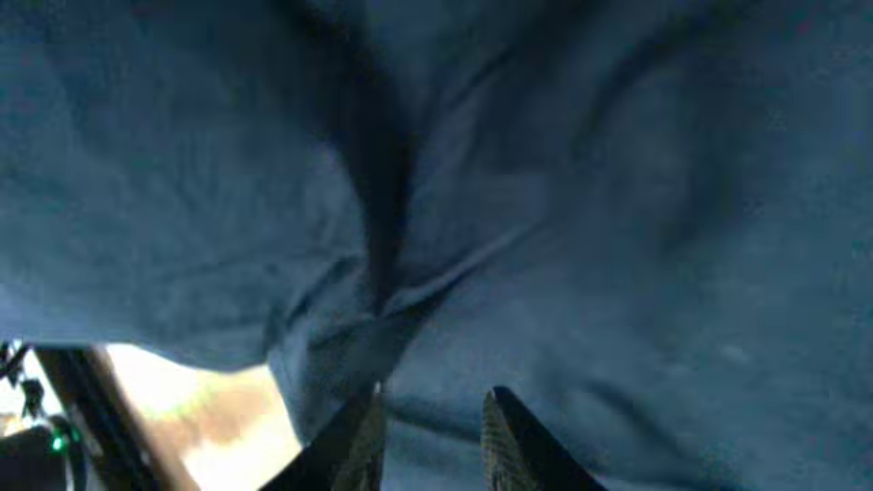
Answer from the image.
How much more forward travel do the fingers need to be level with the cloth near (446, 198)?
9.7cm in the pointing direction.

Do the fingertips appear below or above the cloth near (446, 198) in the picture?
In the picture, the fingertips are below the cloth near (446, 198).

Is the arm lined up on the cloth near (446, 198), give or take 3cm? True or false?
True

